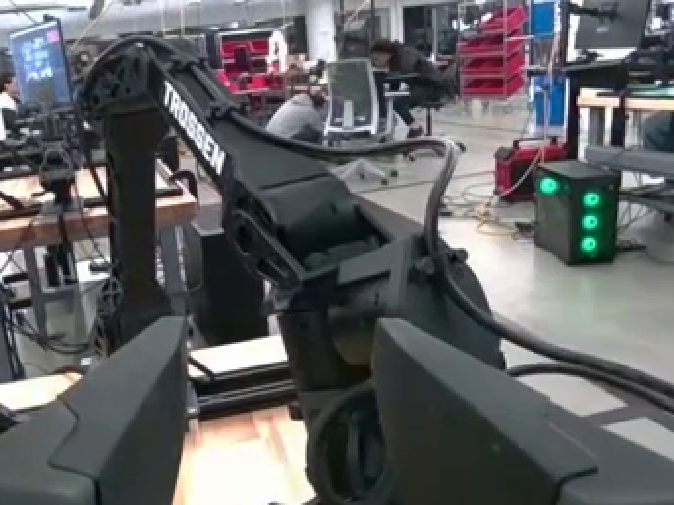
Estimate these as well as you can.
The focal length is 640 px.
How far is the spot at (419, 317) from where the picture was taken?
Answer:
The camera is separated from the spot at (419, 317) by 0.330 m.
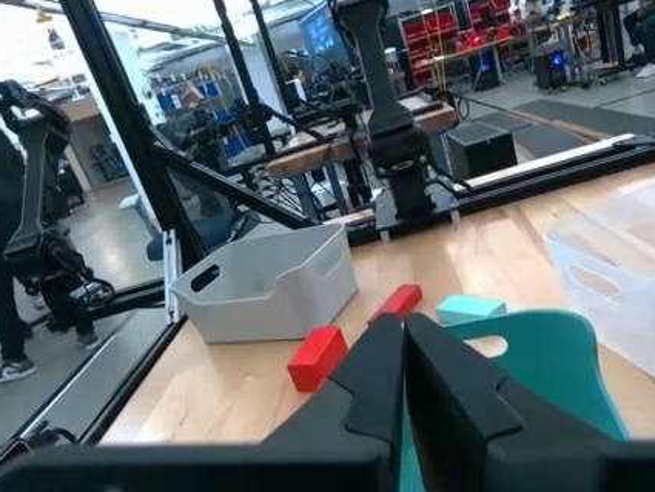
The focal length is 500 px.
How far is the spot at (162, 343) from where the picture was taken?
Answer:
The camera is separated from the spot at (162, 343) by 0.631 m.
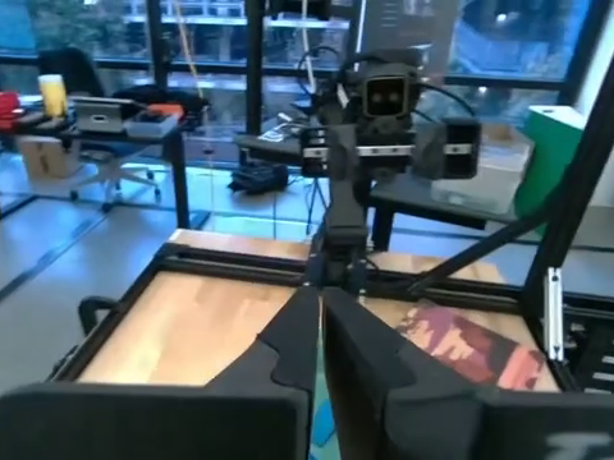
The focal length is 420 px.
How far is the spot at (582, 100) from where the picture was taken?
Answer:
The camera is separated from the spot at (582, 100) by 3.145 m.
